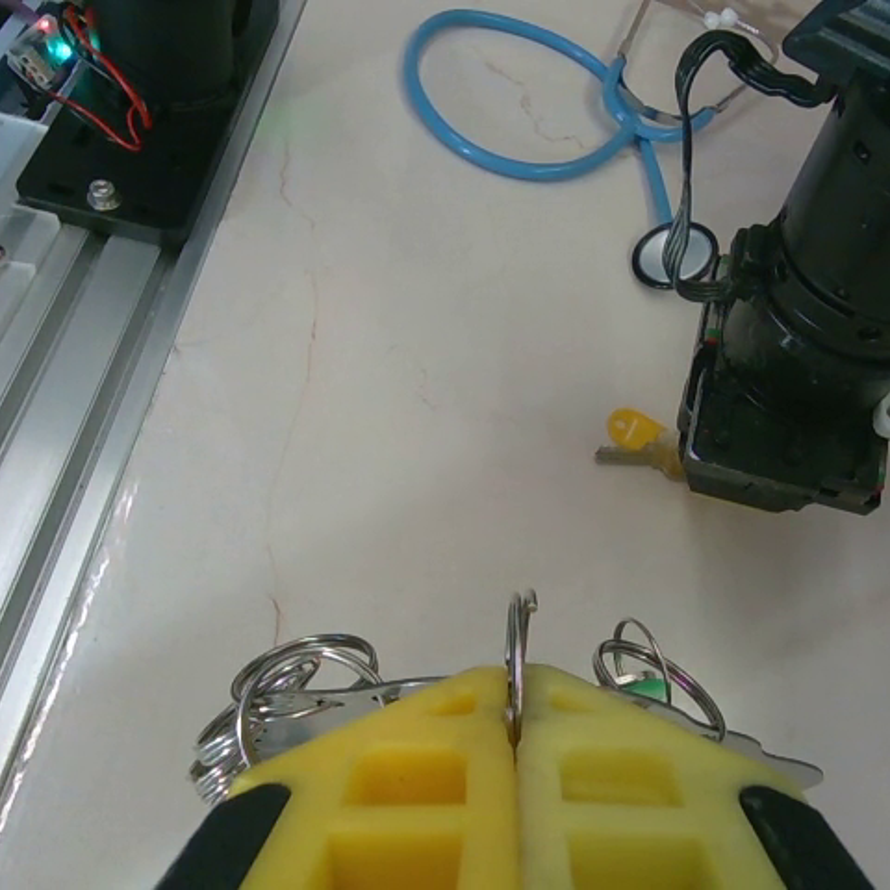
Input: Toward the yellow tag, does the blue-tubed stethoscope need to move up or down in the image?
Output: Down
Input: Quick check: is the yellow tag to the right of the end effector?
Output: Yes
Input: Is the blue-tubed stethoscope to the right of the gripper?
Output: Yes
